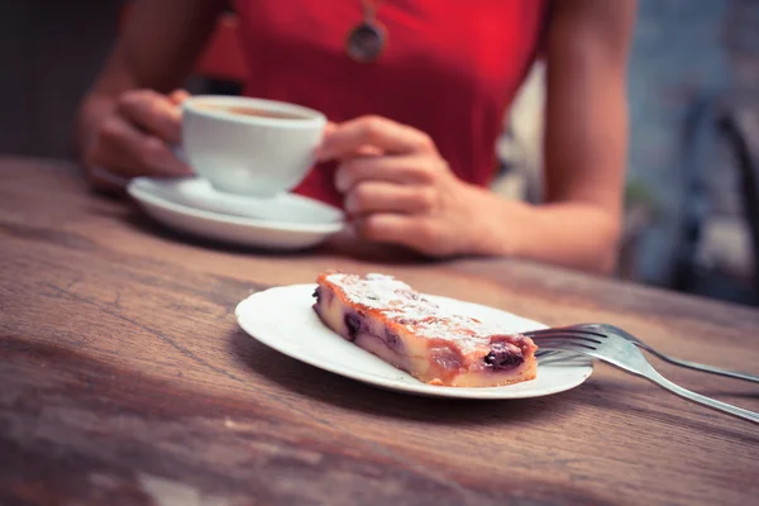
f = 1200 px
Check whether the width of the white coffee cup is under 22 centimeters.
yes
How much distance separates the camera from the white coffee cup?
78.7 centimeters
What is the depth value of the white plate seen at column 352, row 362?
57.0 centimeters
